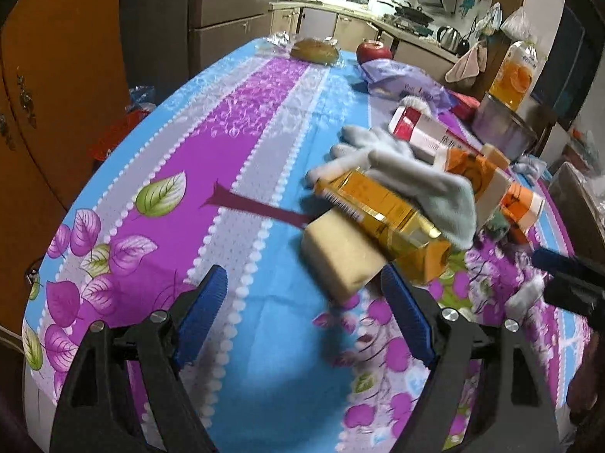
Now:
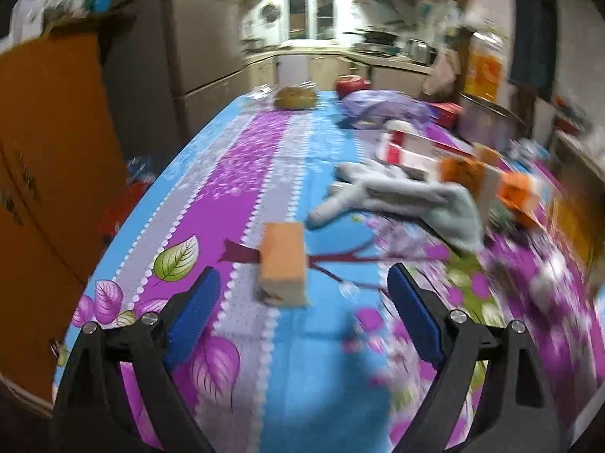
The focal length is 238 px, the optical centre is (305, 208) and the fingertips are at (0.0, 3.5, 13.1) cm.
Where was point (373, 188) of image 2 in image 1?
[378, 159]
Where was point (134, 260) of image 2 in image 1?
[118, 190]
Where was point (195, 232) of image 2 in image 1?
[185, 168]
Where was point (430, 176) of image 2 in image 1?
[436, 161]
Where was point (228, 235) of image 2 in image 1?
[219, 178]
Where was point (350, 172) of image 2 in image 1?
[357, 137]
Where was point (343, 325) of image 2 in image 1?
[318, 296]
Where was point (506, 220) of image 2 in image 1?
[501, 228]
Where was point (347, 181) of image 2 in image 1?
[352, 145]
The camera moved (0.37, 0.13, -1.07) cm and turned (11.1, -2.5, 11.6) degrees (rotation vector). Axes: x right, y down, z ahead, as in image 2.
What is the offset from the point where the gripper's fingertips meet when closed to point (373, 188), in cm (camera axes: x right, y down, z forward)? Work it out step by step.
Match in image 1: (378, 159)
Lens distortion: small
With the camera's turn undone = (378, 159) rotated by (-11.1, 2.5, -11.6) degrees = (381, 191)
Parallax in x = 381 - 373 = 8 px, too small to triangulate
Depth by eye ≈ 20.5 cm
Right of the camera ≈ 6.1 cm
Down from the camera ≈ -1.8 cm
From the fingertips = (right, down, depth) - fingertips = (6.1, -1.8, 20.5) - (0.0, 3.5, 13.1) = (6.1, -5.3, 7.4) cm
Between the fingers? no
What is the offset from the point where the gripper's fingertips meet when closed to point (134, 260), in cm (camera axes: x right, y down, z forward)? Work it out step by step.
Match in image 1: (118, 190)
Lens distortion: too large to triangulate
Depth by eye ≈ 17.0 cm
Right of the camera ≈ -15.3 cm
Down from the camera ≈ 4.7 cm
From the fingertips = (right, down, depth) - fingertips = (-15.3, 4.7, 17.0) - (0.0, 3.5, 13.1) = (-15.3, 1.2, 3.9) cm
Between the fingers? no
